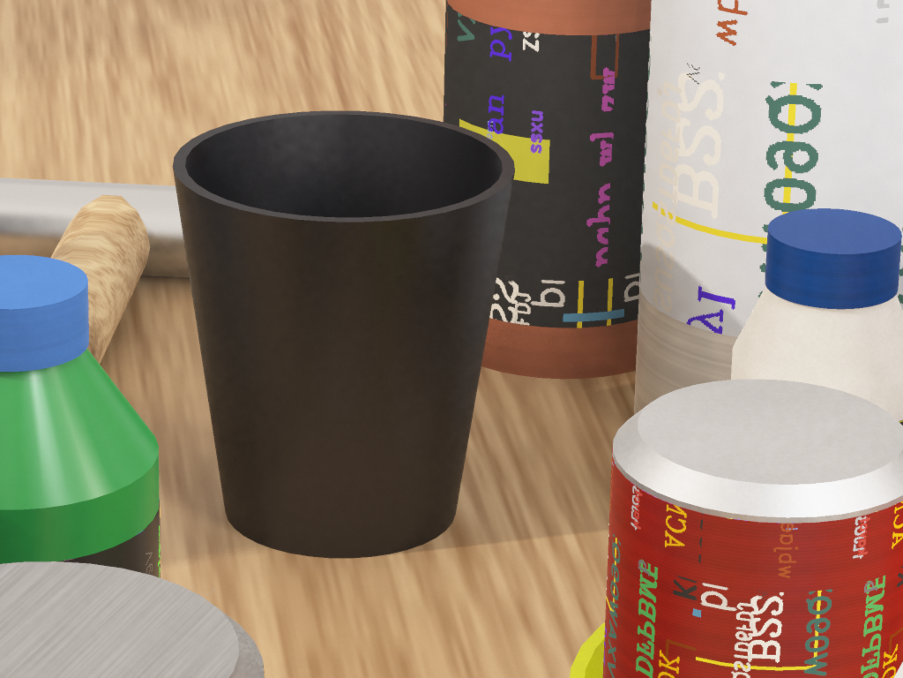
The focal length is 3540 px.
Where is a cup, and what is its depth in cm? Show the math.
Location: (342, 319)
Edges: (330, 557), (345, 111)
Apparent size = sqrt((345 - 330)^2 + (557 - 111)^2) = 446 px
Actual size: about 11.4 cm
Distance = focal length * actual size / apparent size = 3540 * 11.4 / 446 = 90.5 cm
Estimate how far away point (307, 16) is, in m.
1.28
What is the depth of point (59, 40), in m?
1.25
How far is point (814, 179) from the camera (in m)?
0.87
